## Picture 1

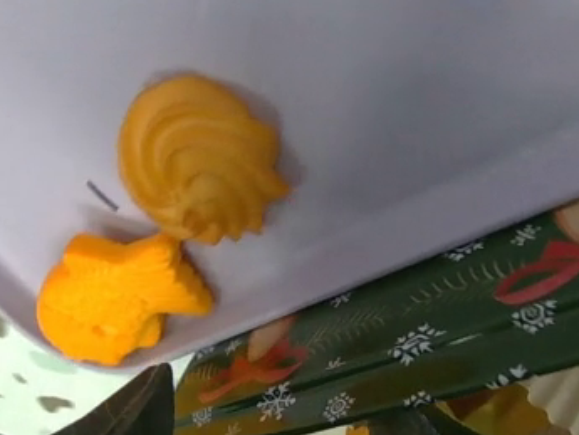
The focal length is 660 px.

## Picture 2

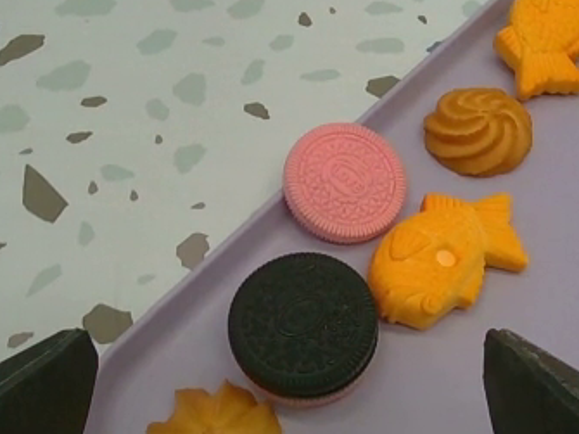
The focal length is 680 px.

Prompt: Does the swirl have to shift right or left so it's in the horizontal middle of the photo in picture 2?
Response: left

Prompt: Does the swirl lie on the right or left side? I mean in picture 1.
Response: left

